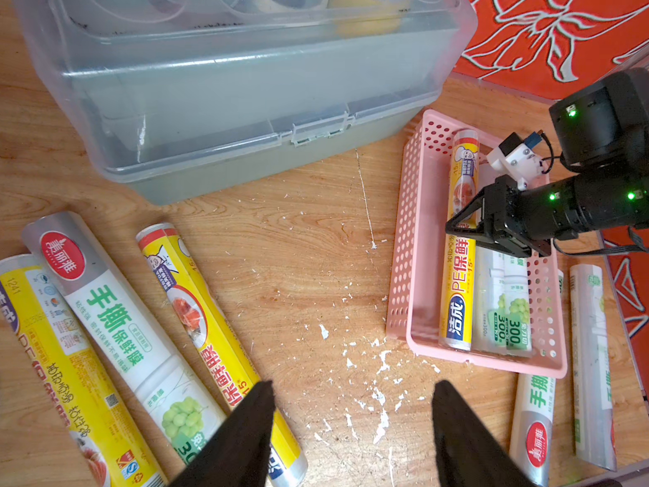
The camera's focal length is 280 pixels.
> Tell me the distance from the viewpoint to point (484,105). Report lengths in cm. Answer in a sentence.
As far as I can tell, point (484,105) is 57.6cm from the camera.
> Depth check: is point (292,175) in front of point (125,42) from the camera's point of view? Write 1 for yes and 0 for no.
0
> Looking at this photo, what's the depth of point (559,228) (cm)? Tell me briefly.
The photo places point (559,228) at a depth of 28.5cm.
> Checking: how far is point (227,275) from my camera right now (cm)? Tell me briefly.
The scene depth at point (227,275) is 37.7cm.
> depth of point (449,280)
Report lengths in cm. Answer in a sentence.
Relative to the camera, point (449,280) sits at a depth of 37.8cm.
